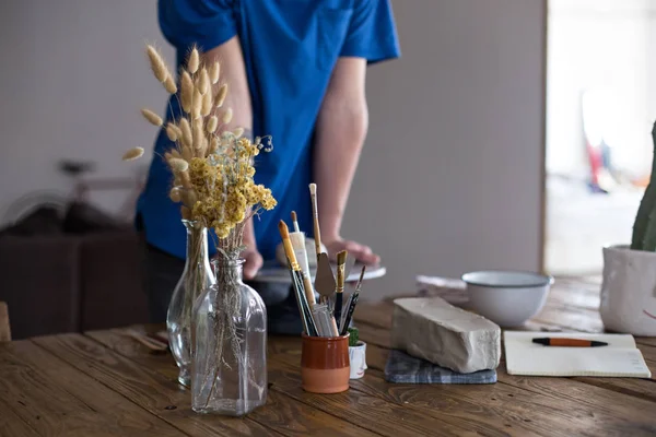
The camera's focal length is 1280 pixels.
Does the width of the dried flower bouquet at x=209, y=172 exceed 0.1 m? Write 1 for yes and 0 for no.
Answer:
1
If you measured from the camera, would the dried flower bouquet at x=209, y=172 or the white plate at x=285, y=278 be closer?
Answer:
That's the dried flower bouquet.
So how long's the glass bottle vase at x=186, y=298?
Answer:
Roughly 0.27 m.
What's the depth of the paintbrush at x=297, y=282 in this frame?
Answer:
Looks like 2.07 m.
Quick question, how long is the white plate at x=285, y=278?
Answer:
0.25 m, roughly.
